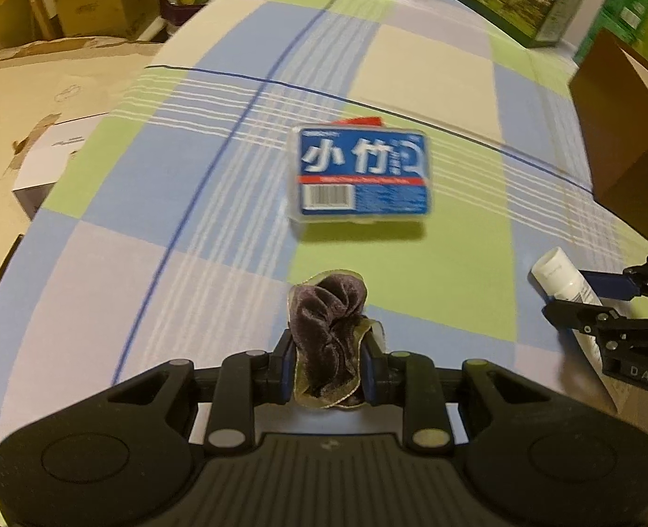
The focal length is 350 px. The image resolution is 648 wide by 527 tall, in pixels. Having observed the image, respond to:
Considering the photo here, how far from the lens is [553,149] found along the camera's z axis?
29.1 cm

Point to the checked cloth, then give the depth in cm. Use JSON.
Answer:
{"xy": [150, 284], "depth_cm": 18.4}

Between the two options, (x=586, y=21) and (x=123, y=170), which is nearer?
(x=123, y=170)

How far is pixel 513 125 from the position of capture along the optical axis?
295 millimetres

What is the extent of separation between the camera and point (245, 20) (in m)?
0.317

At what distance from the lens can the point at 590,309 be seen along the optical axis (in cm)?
17.1

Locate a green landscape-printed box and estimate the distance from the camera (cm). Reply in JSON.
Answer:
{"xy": [511, 0], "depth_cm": 35.9}

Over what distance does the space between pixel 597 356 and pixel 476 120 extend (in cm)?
23.2

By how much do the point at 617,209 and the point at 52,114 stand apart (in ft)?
3.422

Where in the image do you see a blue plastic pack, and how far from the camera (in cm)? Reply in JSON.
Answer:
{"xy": [361, 172], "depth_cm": 18.7}

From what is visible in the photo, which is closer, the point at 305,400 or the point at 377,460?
the point at 377,460

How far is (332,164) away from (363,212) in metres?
0.031

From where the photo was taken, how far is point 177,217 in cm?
20.5

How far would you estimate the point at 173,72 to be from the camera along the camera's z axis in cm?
26.8

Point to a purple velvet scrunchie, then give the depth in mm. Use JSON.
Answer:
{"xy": [329, 322], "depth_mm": 145}

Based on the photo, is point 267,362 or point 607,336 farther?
point 607,336

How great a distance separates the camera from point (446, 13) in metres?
0.396

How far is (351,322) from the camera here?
0.484 feet

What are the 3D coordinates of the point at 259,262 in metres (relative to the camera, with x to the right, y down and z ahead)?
(-0.037, 0.000, 0.199)

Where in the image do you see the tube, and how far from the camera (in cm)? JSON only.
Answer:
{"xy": [558, 271], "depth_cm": 19.8}

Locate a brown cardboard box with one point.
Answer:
(644, 143)

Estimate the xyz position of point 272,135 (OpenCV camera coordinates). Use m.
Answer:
(-0.039, -0.095, 0.245)

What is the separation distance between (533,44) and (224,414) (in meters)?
0.597
